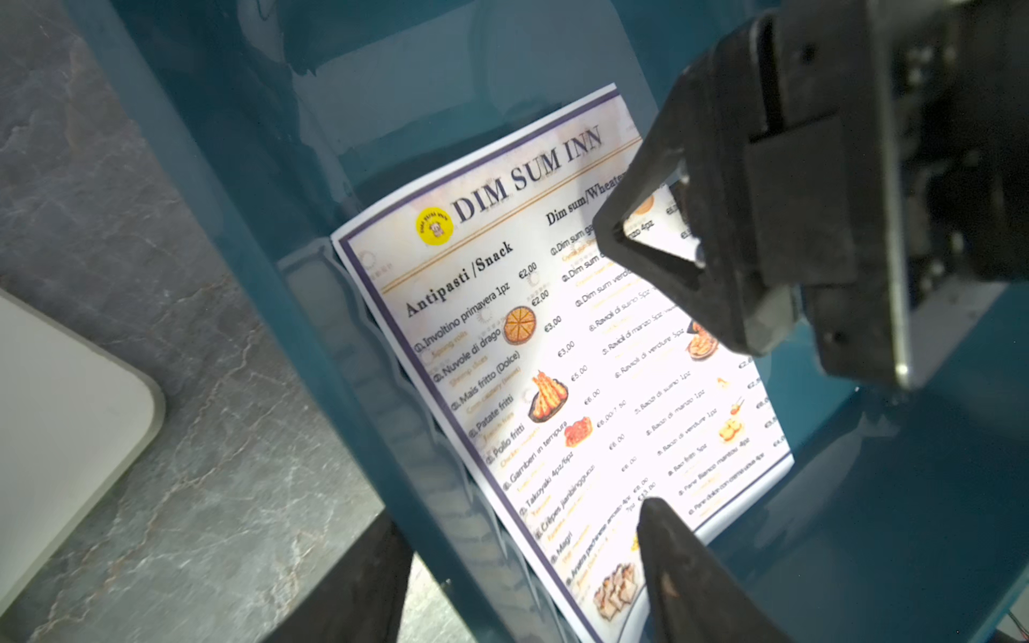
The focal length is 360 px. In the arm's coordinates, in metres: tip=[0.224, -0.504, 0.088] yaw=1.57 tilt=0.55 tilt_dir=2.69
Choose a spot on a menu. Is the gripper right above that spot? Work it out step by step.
Menu: pixel (595, 407)
Where the gripper would land: (484, 449)
Error right in the picture ≈ 0.051 m
Error up in the picture ≈ 0.013 m
Picture right, in the arm's axes = (cos(yaw), sin(yaw)) = (cos(1.57), sin(1.57)) = (0.001, 1.000)
Picture up, in the arm's axes = (-sin(yaw), cos(yaw)) = (-1.000, 0.001)
Move = error right × picture right + error up × picture up = 0.051 × (0.001, 1.000) + 0.013 × (-1.000, 0.001) = (-0.013, 0.051) m
Target = tip + move = (0.224, -0.504) + (-0.013, 0.051) = (0.211, -0.453) m
Length of the move = √((-0.013)² + 0.051²) = 0.053 m
Lined up (within 0.02 m)? 0.053 ≥ 0.02, so no
